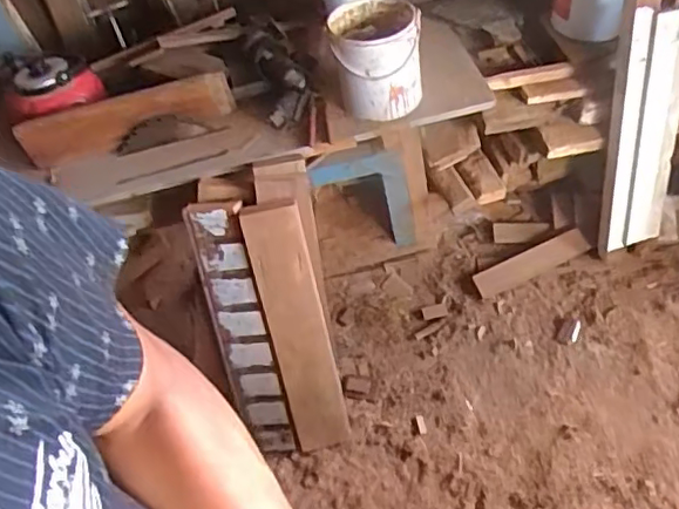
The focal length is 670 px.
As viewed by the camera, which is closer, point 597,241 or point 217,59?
point 217,59

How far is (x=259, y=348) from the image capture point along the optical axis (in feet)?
4.749

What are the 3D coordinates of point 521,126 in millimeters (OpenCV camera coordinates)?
(435, -307, 1548)

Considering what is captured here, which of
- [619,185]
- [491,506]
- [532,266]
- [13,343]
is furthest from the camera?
[532,266]

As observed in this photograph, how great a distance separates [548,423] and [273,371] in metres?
0.640

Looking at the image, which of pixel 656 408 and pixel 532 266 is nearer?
pixel 656 408

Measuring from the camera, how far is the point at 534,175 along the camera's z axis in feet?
5.583

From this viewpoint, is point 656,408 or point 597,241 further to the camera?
point 597,241

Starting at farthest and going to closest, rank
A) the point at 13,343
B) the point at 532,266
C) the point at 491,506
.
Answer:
1. the point at 532,266
2. the point at 491,506
3. the point at 13,343

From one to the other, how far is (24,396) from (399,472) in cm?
136.3

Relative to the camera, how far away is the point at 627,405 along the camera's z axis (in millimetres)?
1522

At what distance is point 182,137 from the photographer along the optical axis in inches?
58.91

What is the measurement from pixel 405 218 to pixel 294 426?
0.594 metres

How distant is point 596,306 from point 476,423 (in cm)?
45.5

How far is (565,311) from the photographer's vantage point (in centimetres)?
170.0

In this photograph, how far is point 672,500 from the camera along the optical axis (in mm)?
1408

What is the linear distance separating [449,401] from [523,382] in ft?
0.617

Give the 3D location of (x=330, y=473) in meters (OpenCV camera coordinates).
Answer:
(-0.018, 0.486, 1.514)

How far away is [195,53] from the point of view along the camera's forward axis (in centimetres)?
159.9

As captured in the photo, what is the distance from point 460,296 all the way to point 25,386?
1567 mm

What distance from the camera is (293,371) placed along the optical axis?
146.2 cm

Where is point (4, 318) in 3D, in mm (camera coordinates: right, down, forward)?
(-117, 22, 246)

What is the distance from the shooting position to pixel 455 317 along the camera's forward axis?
5.654 feet
